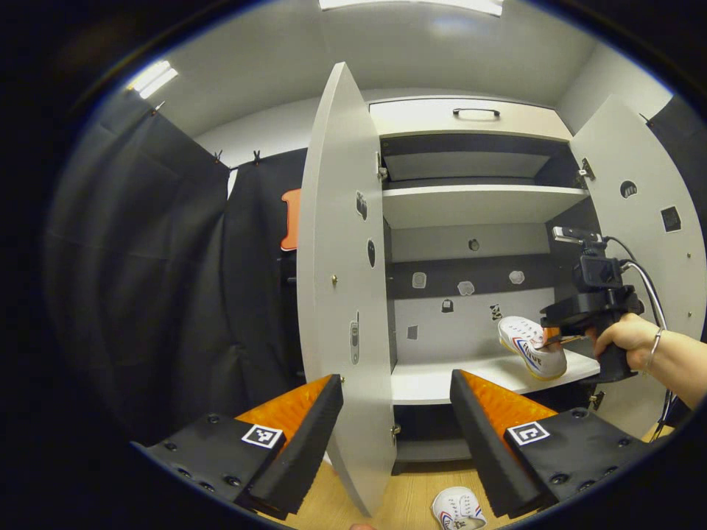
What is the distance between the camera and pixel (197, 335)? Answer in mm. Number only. 718
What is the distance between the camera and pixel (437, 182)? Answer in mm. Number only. 658
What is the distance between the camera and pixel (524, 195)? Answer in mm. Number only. 402
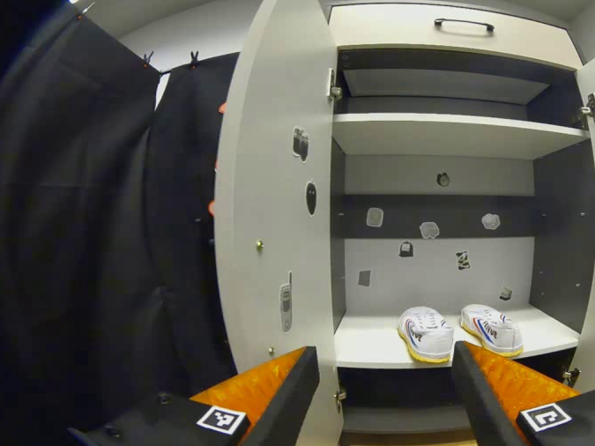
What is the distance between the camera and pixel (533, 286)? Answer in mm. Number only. 510
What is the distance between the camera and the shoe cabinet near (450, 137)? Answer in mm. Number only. 459
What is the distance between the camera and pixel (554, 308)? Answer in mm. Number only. 402
